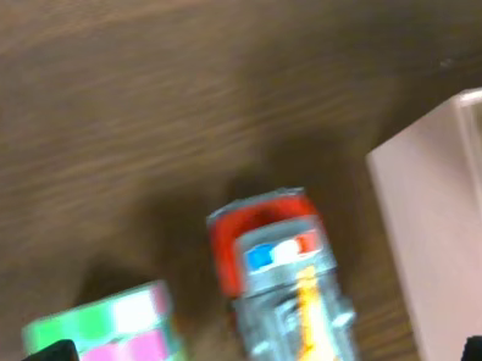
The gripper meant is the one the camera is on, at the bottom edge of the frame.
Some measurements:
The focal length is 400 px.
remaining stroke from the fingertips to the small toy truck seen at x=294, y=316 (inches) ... 2.8
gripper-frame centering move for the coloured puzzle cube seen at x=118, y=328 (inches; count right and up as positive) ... -2.8, -2.1
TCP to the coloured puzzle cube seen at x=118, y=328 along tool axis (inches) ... 2.8
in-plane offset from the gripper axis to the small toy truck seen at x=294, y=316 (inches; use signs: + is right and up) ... 0.4, -1.8
